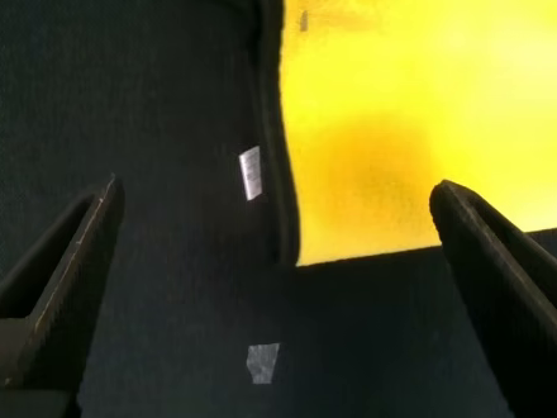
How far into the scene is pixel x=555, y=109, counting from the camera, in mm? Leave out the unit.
218
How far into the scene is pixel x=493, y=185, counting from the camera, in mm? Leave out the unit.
222
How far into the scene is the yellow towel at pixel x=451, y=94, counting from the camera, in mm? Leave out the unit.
210
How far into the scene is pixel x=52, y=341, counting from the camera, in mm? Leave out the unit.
72
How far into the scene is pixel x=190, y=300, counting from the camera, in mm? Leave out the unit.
225
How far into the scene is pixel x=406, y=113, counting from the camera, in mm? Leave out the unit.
209
